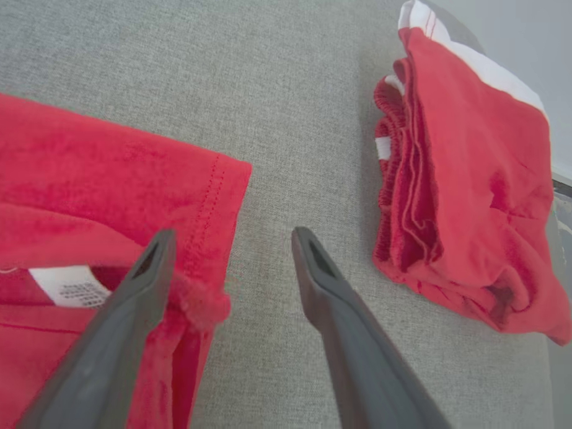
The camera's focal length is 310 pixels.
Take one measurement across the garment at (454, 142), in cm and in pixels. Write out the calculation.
Physical size ~ 17.4 cm
Opposite edges: (440, 22), (475, 318)
Apparent size = sqrt((475 - 440)**2 + (318 - 22)**2) = 298 px
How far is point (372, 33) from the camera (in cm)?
24.0
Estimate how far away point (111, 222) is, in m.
0.141
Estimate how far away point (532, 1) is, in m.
0.409
